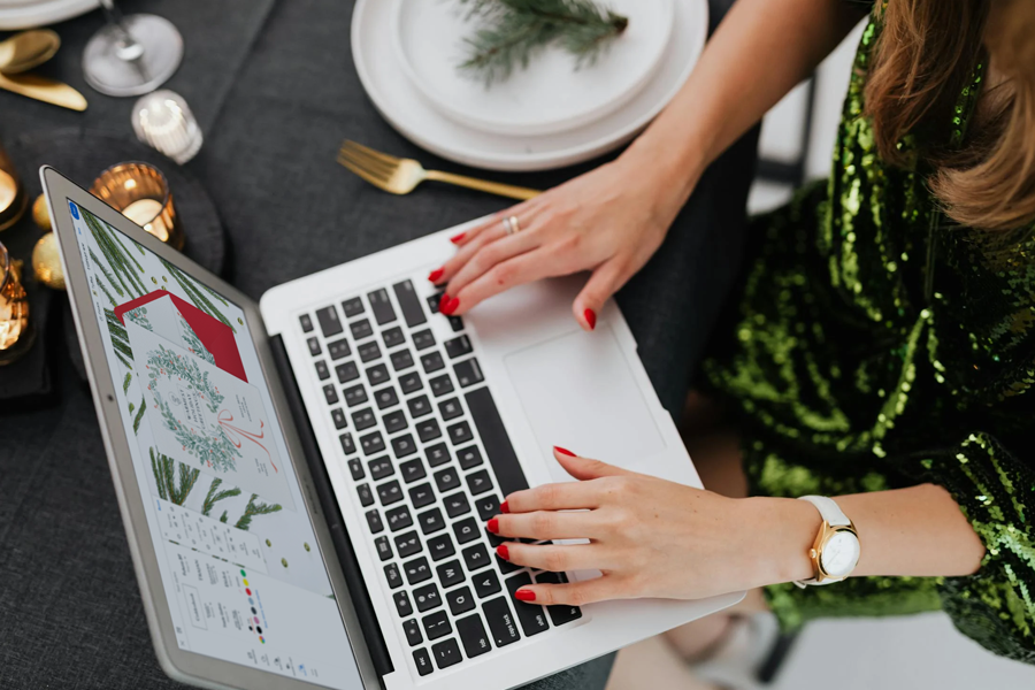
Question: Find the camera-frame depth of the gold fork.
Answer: About 932 mm

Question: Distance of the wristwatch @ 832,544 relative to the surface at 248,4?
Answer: About 620 mm

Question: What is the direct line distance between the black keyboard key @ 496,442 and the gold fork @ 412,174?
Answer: About 220 mm

